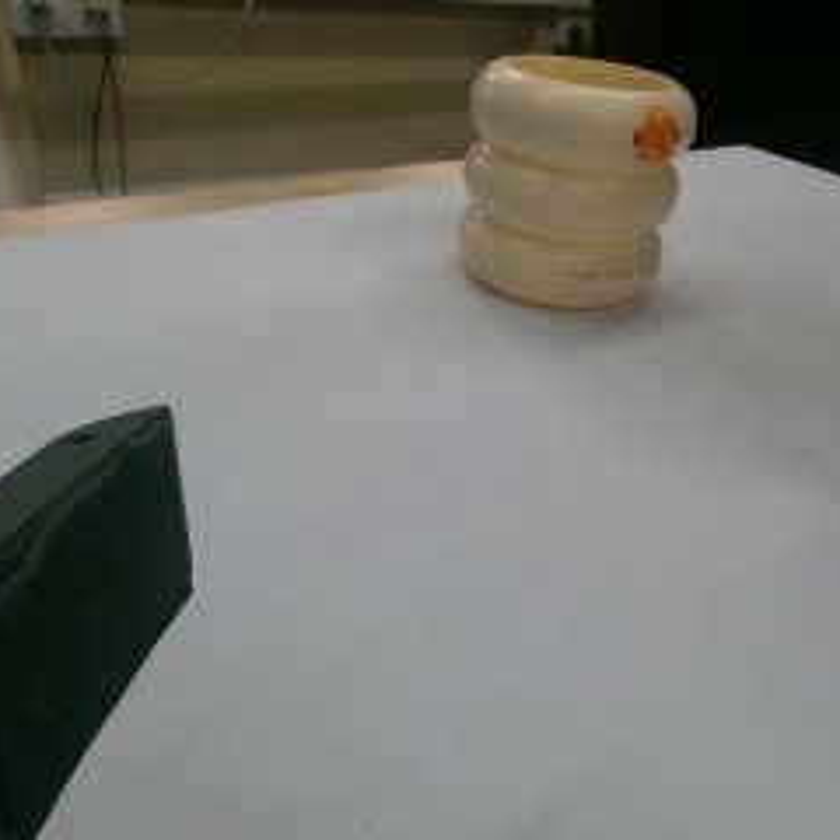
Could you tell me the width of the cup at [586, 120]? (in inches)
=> The cup at [586, 120]: about 3.8 inches.
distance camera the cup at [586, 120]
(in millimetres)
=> Roughly 310 millimetres.
